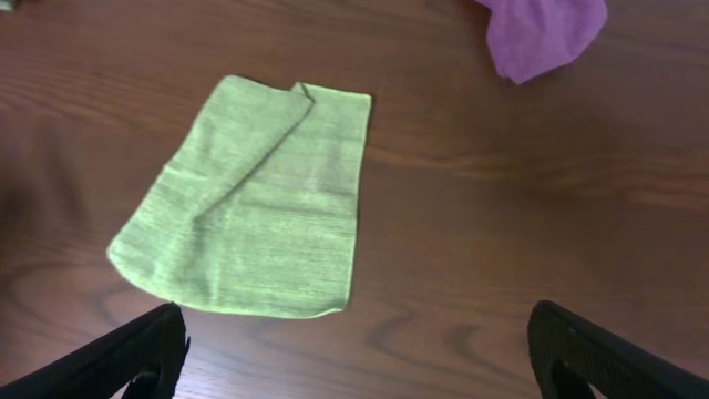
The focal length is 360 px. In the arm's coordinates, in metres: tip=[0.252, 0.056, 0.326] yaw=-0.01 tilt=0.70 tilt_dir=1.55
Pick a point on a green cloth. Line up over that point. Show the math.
Green cloth: at (233, 244)
Where the gripper would land: (351, 305)
Error right in the image: about -0.144 m
Error up in the image: about 0.070 m
Image right, in the arm's axes = (cos(yaw), sin(yaw)) = (cos(-0.01), sin(-0.01)) = (1.000, -0.010)
Image up, in the arm's axes = (-sin(yaw), cos(yaw)) = (0.010, 1.000)
Move = error right * image right + error up * image up = -0.144 * (1.000, -0.010) + 0.070 * (0.010, 1.000) = (-0.143, 0.071) m
Target = tip + move = (0.252, 0.056) + (-0.143, 0.071) = (0.109, 0.127) m
Length of the move = sqrt((-0.143)^2 + 0.071^2) = 0.160 m
Lined up already (within 0.02 m)? 0.160 >= 0.02, so no
